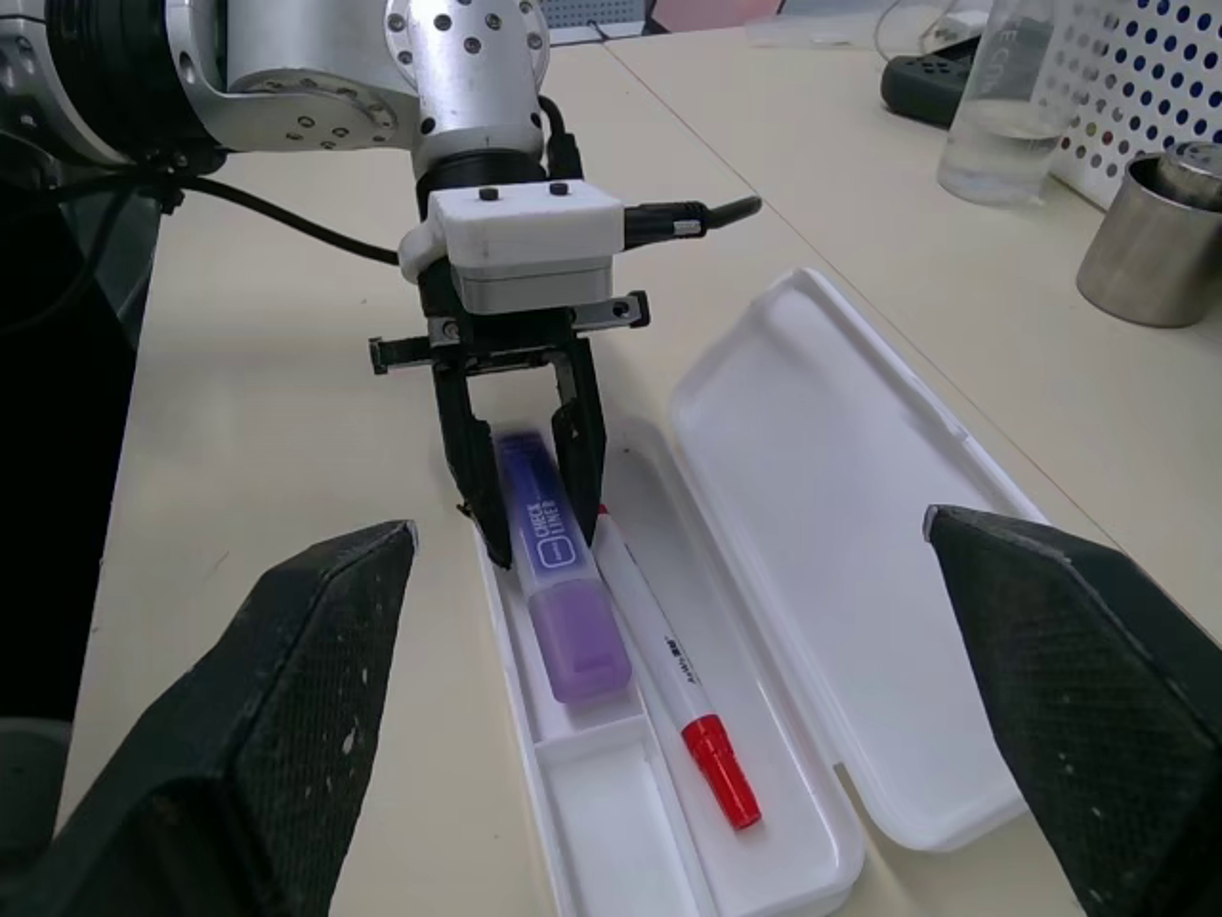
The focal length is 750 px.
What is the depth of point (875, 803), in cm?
21.9
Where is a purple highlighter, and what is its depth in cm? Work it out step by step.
Location: (587, 663)
Opposite edges: (518, 576), (589, 555)
Size in pixels = sqrt((589 - 518)^2 + (576 - 555)^2) = 74 px
Actual size ≈ 2.6 cm
Depth = focal length * actual size / size in pixels = 750 * 2.6 / 74 = 26.4 cm
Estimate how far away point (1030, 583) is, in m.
0.08
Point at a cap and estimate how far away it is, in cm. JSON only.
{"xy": [707, 740], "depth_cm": 23.5}
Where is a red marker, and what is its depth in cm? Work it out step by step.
Location: (676, 679)
Opposite edges: (598, 522), (750, 826)
Size in pixels = sqrt((750 - 598)^2 + (826 - 522)^2) = 340 px
Actual size ≈ 12.3 cm
Depth = focal length * actual size / size in pixels = 750 * 12.3 / 340 = 27.1 cm
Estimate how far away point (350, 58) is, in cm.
24.0
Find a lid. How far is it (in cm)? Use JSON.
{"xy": [821, 449], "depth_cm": 26.8}
